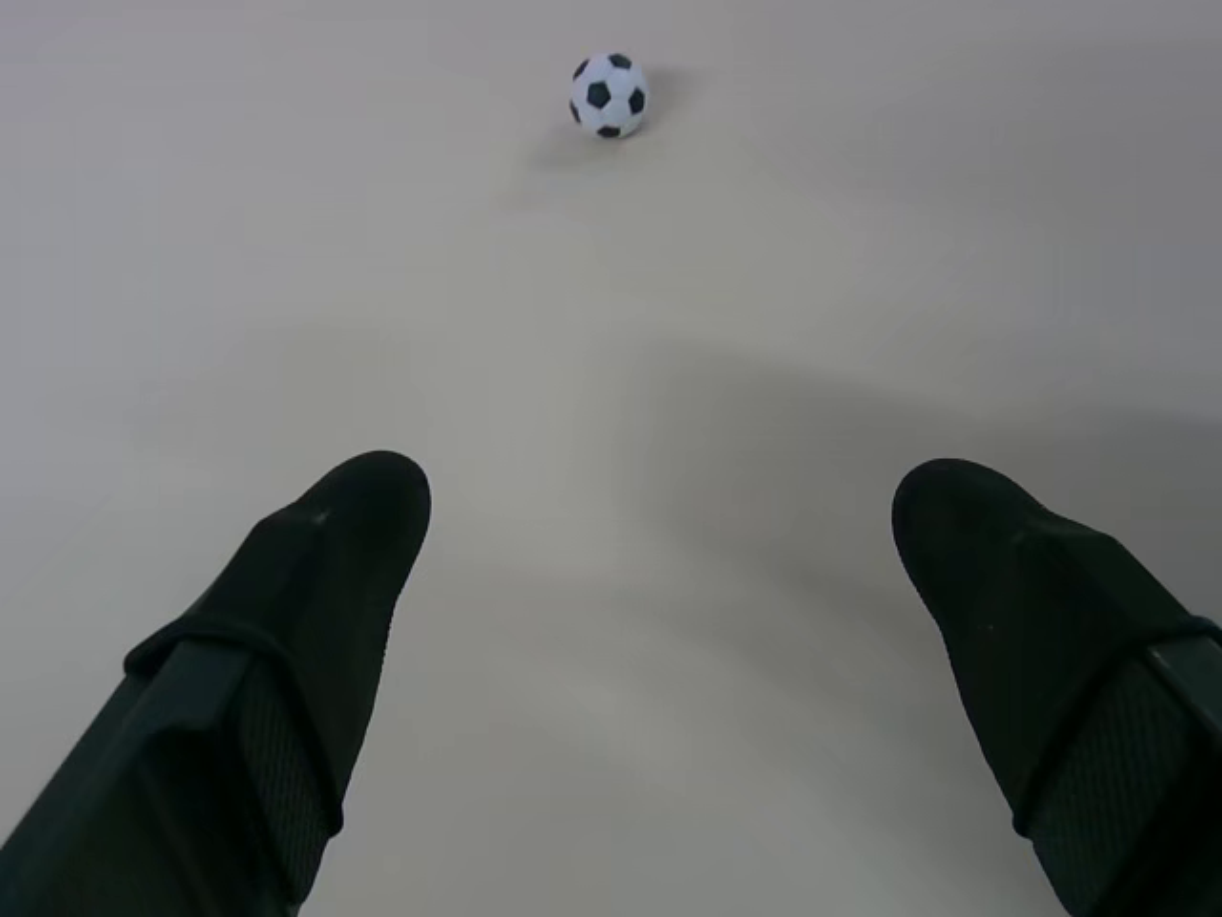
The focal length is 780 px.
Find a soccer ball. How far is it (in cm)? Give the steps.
Location: (611, 96)
Opposite edges: (609, 54), (609, 138)
Size in pixels = 138 − 54 = 84 px
True size ≈ 2.3 cm
Distance = focal length × true size ÷ size in pixels = 780 × 2.3 ÷ 84 = 21.4 cm
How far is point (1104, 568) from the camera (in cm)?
7.0
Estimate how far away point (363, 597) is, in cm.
8.2
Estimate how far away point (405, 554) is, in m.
0.097
